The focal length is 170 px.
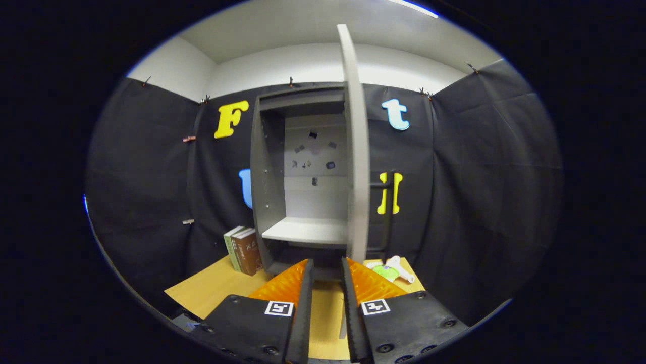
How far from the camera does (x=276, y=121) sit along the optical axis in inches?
27.82

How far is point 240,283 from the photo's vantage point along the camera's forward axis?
59.0 cm

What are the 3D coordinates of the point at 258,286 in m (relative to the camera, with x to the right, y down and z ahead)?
(-0.320, 0.521, 0.594)

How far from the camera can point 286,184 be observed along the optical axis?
0.841m

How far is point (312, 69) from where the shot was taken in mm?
922

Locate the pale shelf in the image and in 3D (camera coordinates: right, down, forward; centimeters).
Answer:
[307,230], at (-7.8, 19.4, 65.1)

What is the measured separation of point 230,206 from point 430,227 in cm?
139.1

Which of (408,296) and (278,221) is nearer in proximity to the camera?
(408,296)

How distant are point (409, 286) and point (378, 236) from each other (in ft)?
1.594

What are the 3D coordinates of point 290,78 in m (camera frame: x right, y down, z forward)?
(-0.258, -0.905, 0.918)

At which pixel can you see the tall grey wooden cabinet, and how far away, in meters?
(282,177), 0.807 meters

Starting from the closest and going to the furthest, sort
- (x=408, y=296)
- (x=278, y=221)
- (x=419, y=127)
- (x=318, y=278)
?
1. (x=408, y=296)
2. (x=318, y=278)
3. (x=278, y=221)
4. (x=419, y=127)

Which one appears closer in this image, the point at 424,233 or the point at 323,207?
the point at 323,207

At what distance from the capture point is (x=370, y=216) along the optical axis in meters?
1.001

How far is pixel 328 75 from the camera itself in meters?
0.929

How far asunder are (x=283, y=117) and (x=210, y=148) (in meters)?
0.657

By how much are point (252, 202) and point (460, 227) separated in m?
1.088

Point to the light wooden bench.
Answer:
[217, 288]

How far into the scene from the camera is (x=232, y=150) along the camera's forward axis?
3.155 ft

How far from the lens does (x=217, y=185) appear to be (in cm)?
96.2
